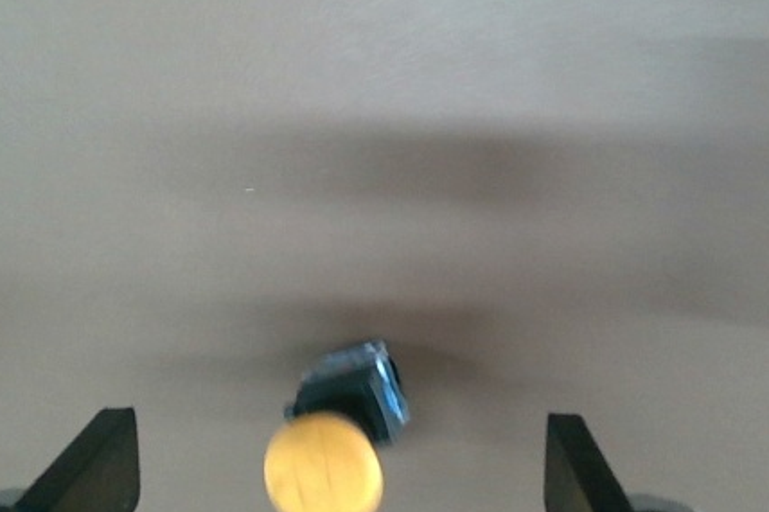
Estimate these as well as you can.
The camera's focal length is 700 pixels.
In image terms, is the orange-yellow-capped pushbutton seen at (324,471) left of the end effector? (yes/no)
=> Yes.
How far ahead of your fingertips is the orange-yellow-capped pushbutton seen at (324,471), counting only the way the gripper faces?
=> About 0.06 meters along the axis.
